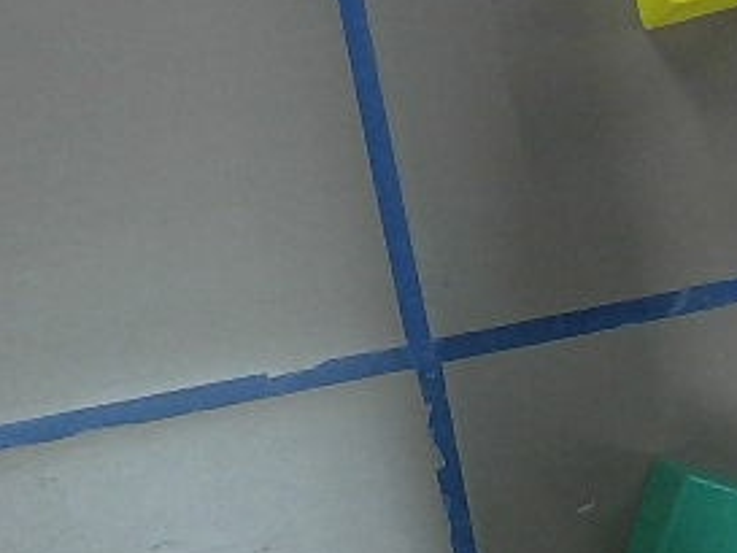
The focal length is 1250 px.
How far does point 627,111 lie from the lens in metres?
0.496

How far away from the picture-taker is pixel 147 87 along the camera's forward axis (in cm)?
49.6

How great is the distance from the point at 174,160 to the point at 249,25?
0.196ft

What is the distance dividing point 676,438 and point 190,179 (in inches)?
8.60

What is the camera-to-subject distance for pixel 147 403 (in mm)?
496

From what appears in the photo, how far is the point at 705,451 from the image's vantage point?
49.6 cm

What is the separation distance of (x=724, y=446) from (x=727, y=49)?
15.6 cm

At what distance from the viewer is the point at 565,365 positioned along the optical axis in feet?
1.627

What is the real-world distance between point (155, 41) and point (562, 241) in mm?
177

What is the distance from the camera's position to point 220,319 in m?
0.496

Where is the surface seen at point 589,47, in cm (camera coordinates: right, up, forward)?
(8.6, 8.9, 49.6)

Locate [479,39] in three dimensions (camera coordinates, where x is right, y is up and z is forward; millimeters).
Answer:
(43, 92, 496)

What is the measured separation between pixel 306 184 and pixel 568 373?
12.8cm

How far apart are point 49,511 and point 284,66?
199 millimetres

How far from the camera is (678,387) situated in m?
0.496

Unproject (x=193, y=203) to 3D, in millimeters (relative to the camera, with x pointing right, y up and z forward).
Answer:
(-69, 28, 496)

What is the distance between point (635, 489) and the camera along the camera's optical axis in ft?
1.627

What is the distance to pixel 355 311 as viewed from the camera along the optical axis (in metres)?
0.496
